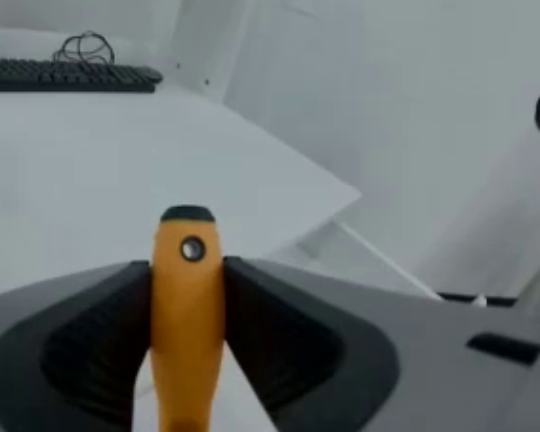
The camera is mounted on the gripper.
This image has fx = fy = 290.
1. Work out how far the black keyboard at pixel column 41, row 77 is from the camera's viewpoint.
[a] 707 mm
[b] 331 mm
b
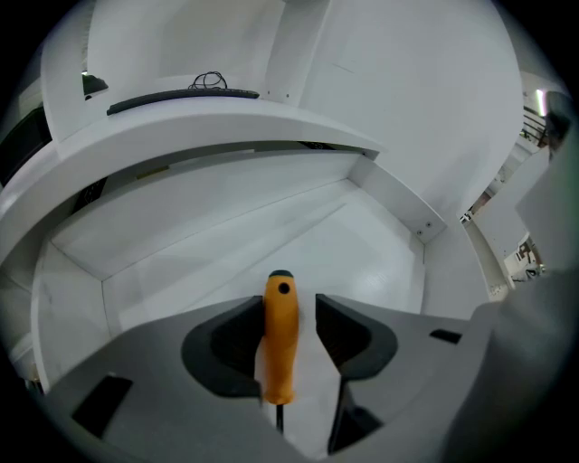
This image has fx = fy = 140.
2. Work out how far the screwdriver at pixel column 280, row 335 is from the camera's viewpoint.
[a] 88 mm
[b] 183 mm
a
